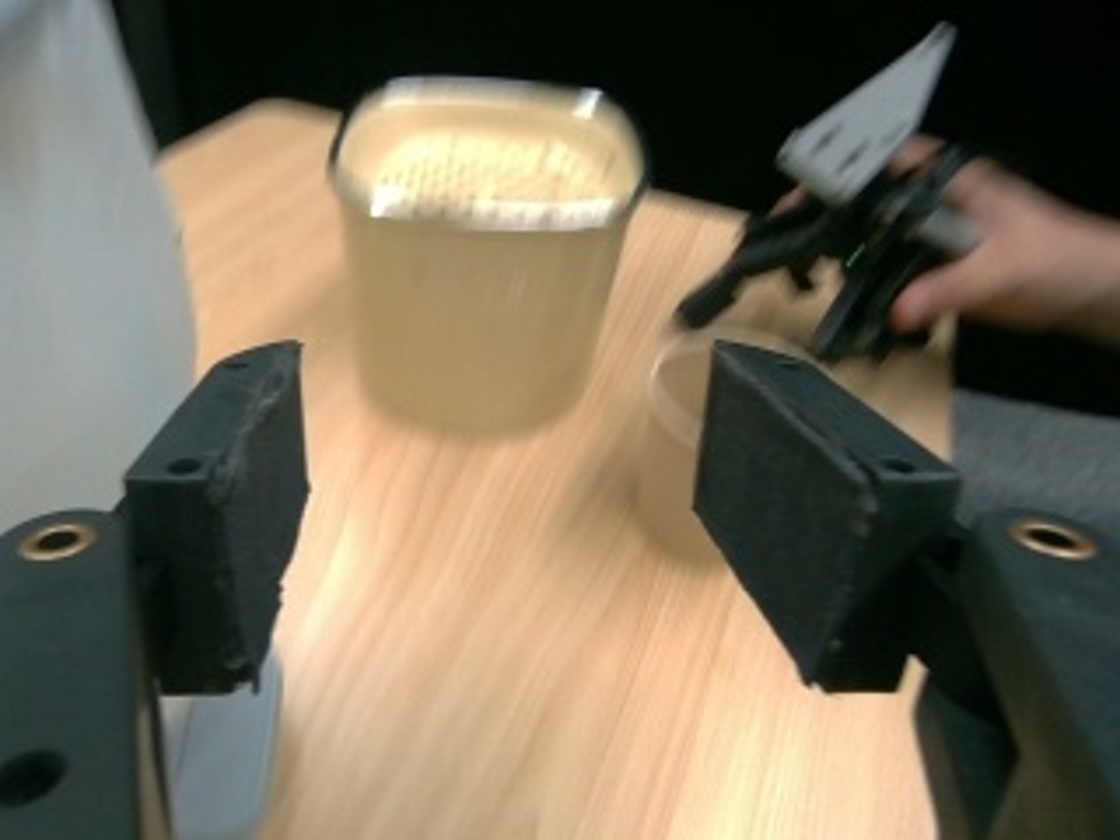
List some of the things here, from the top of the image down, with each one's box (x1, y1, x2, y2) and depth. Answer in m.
1. beige plastic cup: [329, 77, 648, 434]; 0.307 m
2. beige plastic cup: [637, 326, 808, 556]; 0.327 m

